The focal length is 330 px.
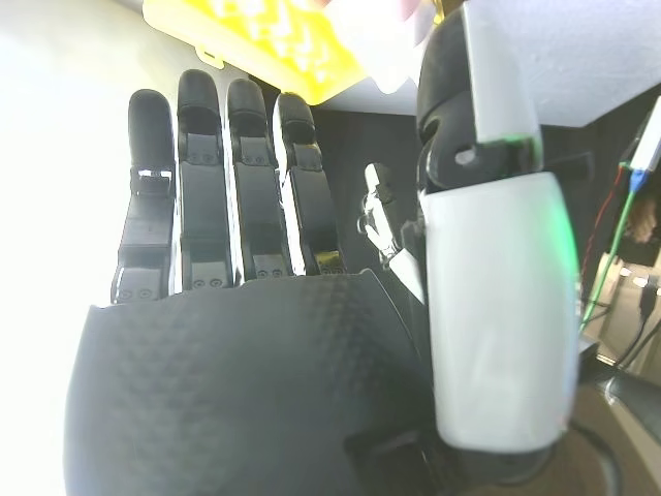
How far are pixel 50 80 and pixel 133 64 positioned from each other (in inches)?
3.90

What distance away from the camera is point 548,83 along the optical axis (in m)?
0.421

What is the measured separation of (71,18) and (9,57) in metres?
0.080

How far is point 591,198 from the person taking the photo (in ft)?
2.618

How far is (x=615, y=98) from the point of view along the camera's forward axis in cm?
43.9

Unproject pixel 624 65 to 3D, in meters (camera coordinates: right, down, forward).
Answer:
(0.326, -0.224, 0.341)

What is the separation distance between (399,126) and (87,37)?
543 millimetres

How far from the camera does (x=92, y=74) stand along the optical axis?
0.340 meters

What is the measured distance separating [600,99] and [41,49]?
27.37 inches

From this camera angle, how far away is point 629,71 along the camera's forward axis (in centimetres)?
35.3

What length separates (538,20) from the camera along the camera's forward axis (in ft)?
0.922

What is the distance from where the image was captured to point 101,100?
13.83 inches

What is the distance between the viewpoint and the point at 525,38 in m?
0.315

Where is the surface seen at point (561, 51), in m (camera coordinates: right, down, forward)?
(0.243, -0.229, 0.331)

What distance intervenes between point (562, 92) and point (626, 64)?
116mm

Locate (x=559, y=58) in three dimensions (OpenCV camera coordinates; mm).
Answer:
(254, -232, 349)

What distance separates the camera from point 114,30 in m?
0.356
